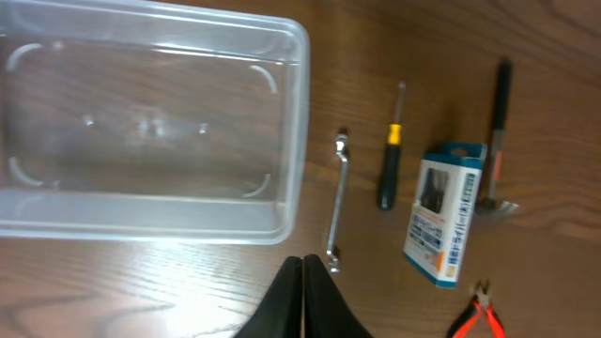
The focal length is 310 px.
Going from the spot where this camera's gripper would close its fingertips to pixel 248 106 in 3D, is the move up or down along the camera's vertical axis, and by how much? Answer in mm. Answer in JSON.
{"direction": "up", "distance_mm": 103}

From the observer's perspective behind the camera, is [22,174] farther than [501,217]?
No

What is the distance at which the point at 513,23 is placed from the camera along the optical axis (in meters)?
0.36

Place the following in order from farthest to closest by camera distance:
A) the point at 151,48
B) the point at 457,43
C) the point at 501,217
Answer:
1. the point at 501,217
2. the point at 457,43
3. the point at 151,48

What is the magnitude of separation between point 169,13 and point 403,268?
399 millimetres

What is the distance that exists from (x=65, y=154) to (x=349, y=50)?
1.094ft

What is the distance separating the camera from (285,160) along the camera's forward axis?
1.153 ft

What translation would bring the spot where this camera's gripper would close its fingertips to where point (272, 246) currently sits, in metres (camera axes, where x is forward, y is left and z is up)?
(0.266, 0.029, -0.058)

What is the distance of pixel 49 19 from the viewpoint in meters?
0.31

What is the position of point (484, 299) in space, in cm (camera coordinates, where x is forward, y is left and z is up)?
(38.9, -24.0, -16.9)

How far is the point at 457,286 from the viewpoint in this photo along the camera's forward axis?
39.1 cm

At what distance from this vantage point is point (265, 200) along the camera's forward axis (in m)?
0.35

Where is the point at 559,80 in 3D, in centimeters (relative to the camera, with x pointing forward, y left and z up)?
(37.4, -32.5, 10.9)

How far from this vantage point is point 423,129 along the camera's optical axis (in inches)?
14.33

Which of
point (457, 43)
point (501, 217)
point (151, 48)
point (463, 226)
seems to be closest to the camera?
point (463, 226)

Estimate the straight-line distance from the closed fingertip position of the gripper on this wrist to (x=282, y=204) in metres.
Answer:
0.26

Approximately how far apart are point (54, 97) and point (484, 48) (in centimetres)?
48.7

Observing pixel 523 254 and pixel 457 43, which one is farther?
pixel 523 254

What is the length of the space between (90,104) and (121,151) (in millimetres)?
58

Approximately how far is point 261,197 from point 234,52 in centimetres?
16.5

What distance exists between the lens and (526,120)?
376 mm

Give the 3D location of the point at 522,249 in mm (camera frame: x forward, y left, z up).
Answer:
(395, -294, -107)

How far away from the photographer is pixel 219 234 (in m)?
0.35

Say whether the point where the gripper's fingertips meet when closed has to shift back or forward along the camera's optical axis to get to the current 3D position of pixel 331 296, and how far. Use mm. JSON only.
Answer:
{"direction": "back", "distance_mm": 29}

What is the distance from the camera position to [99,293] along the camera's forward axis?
0.35 m

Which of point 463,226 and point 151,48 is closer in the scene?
point 463,226

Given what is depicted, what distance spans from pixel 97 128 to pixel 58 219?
0.11 meters
